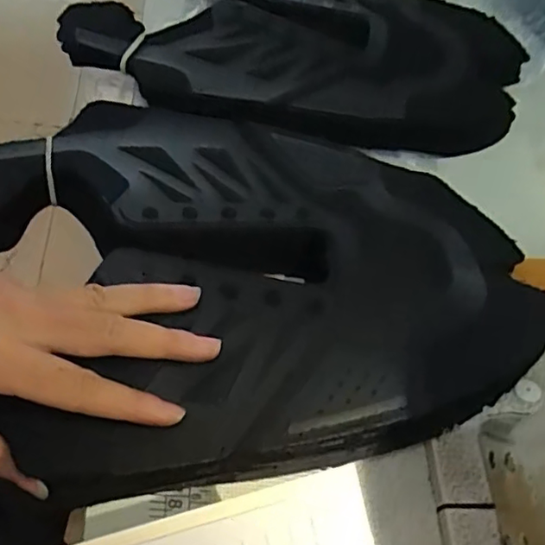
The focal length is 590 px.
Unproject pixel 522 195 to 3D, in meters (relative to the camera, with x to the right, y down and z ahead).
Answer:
(0.161, -0.049, 0.415)

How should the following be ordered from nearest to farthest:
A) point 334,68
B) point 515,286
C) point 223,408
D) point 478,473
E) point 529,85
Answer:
point 223,408, point 478,473, point 515,286, point 334,68, point 529,85

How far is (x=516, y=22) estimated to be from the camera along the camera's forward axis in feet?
1.712

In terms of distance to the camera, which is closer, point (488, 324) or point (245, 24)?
point (488, 324)

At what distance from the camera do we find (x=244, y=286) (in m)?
0.283

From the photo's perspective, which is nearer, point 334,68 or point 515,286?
point 515,286

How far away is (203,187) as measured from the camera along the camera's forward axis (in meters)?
0.316

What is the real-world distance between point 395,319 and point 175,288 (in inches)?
4.10

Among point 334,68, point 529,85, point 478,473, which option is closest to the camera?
point 478,473

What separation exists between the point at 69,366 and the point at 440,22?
39.1 centimetres

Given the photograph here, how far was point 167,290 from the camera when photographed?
261 mm

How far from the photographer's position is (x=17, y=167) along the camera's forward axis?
1.071 ft

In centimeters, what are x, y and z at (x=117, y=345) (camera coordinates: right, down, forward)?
(-6.6, 3.1, 23.9)

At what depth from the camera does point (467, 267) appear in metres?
0.308

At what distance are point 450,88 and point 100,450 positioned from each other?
1.097ft

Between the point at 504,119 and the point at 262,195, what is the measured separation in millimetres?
219

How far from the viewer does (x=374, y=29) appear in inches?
17.88

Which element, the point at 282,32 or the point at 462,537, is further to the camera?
the point at 282,32

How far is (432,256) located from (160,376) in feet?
0.490

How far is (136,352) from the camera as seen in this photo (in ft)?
0.800

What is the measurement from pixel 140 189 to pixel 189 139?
0.054 meters

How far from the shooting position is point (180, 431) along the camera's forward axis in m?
0.242

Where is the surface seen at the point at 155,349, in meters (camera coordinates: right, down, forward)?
(-0.051, 0.033, 0.246)
